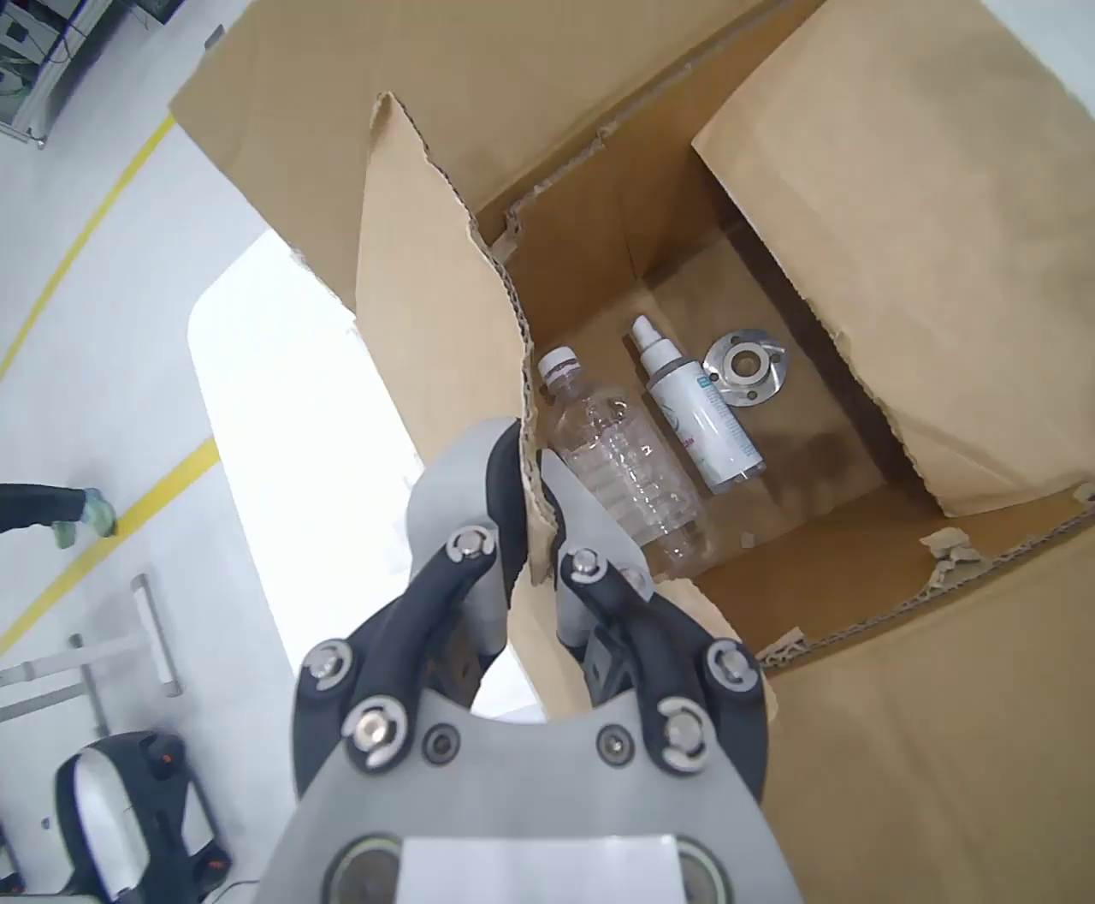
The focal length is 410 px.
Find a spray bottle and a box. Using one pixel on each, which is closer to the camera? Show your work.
Spray bottle: pixel (698, 415), depth ≈ 27.6 cm
Box: pixel (864, 214), depth ≈ 16.5 cm
Depths: 16.5 < 27.6
Closer: box
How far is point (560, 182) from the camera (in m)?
0.193
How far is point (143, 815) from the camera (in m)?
1.182
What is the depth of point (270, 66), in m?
0.153
